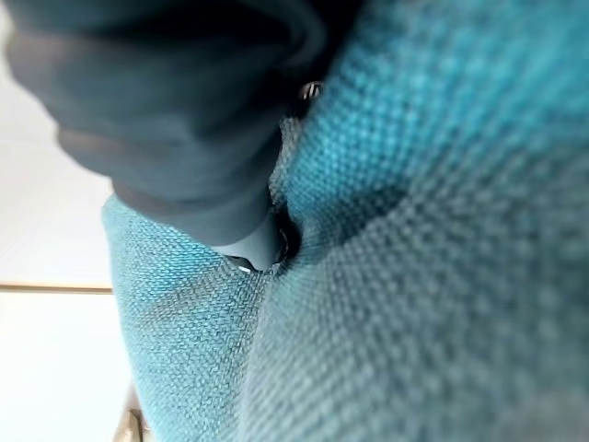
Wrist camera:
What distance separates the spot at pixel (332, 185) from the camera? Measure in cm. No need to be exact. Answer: Close to 9 centimetres.
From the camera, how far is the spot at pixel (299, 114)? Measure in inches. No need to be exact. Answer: Roughly 4 inches from the viewpoint.
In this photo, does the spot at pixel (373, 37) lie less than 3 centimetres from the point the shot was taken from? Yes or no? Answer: no
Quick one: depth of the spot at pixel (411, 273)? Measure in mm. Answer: The depth is 73 millimetres.
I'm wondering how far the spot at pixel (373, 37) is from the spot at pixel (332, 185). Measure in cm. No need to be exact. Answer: I'd say 4 centimetres.
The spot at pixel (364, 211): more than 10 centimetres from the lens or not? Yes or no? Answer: no
